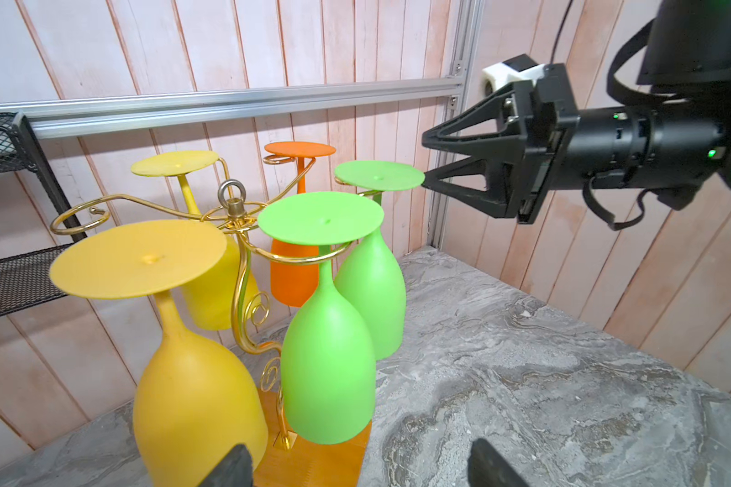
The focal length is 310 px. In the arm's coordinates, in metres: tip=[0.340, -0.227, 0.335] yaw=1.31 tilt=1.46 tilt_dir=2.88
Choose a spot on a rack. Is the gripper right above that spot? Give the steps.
Rack: at (313, 474)
Spot straight below the gripper: below the image
Offset right in the image ≈ -0.063 m
Offset up in the image ≈ 0.140 m
Image right, in the arm's axes = (cos(yaw), sin(yaw)) = (cos(1.31), sin(1.31)) = (0.258, 0.966)
Image up, in the arm's axes = (-sin(yaw), cos(yaw)) = (-0.966, 0.258)
Move = offset right × image right + offset up × image up = -0.063 × (0.258, 0.966) + 0.140 × (-0.966, 0.258) = (-0.151, -0.025) m
Target = tip + move = (0.340, -0.227) + (-0.151, -0.025) = (0.189, -0.252) m
Length of the move = √((-0.151)² + (-0.025)²) = 0.153 m
Lined up (within 0.02 m)? 0.153 ≥ 0.02, so no
